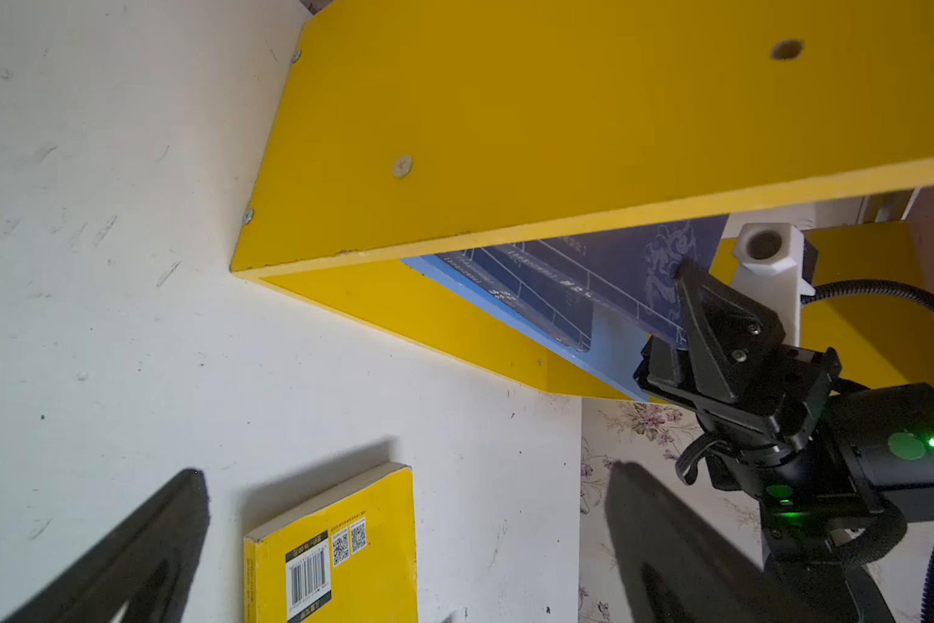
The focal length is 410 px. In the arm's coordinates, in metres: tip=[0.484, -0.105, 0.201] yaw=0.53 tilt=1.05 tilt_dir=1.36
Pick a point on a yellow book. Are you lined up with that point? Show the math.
Yellow book: pixel (331, 555)
Where the gripper would land if it went straight down: (124, 418)
Offset right in the image ≈ 0.127 m
Offset up in the image ≈ -0.094 m
Image right, in the arm's axes = (cos(yaw), sin(yaw)) = (cos(0.53), sin(0.53)) = (0.863, 0.506)
Image up, in the arm's axes = (-sin(yaw), cos(yaw)) = (-0.506, 0.863)
Move = offset right * image right + offset up * image up = 0.127 * (0.863, 0.506) + (-0.094) * (-0.506, 0.863) = (0.157, -0.017) m
Target = tip + move = (0.484, -0.105) + (0.157, -0.017) = (0.641, -0.122) m
Length of the move = sqrt(0.157^2 + (-0.017)^2) = 0.158 m
Lined up (within 0.02 m)? 0.158 >= 0.02, so no
